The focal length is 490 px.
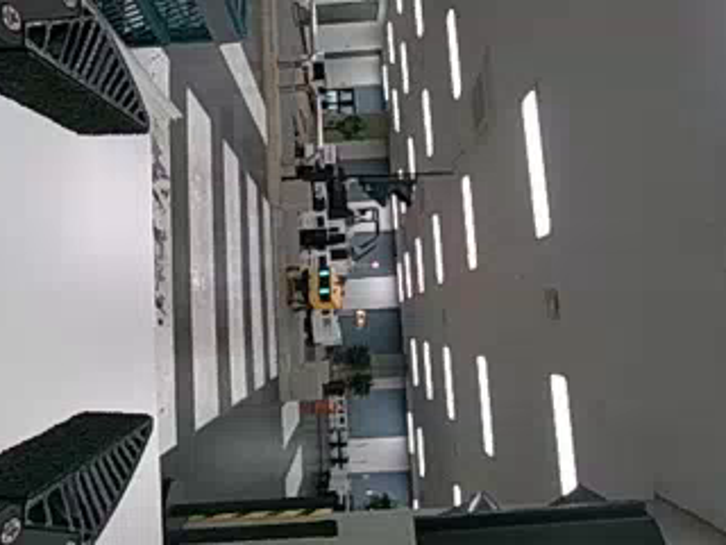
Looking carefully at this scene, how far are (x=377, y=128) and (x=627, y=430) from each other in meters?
7.71

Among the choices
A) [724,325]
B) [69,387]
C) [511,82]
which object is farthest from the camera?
[511,82]

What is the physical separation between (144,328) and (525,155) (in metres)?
4.59

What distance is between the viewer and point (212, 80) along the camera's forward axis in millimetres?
3891

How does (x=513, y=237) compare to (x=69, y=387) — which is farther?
(x=513, y=237)

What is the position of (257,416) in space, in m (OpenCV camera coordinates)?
(-1.062, 1.446, 4.891)

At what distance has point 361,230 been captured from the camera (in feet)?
35.94

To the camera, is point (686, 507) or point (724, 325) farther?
point (686, 507)

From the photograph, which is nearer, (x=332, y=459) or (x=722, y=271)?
(x=722, y=271)

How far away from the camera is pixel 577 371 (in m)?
3.83

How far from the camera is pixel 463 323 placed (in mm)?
7382

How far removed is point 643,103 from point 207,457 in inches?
134.05

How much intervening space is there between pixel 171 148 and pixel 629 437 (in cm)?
331.7

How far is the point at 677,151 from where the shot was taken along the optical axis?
2.60 metres

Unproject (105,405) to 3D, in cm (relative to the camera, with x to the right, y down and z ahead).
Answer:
(-27.1, 14.0, 50.0)

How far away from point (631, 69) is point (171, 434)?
332.6cm

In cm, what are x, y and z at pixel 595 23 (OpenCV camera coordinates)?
(152.8, -164.1, 331.7)

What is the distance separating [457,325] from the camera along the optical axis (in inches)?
306.21

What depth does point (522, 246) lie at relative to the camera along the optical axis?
15.820ft

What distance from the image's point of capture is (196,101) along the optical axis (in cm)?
341.9

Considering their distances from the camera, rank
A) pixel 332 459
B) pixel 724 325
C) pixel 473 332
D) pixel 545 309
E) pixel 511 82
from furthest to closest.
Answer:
pixel 332 459
pixel 473 332
pixel 511 82
pixel 545 309
pixel 724 325

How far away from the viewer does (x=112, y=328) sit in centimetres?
52.5

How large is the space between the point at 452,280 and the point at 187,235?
546.4 cm
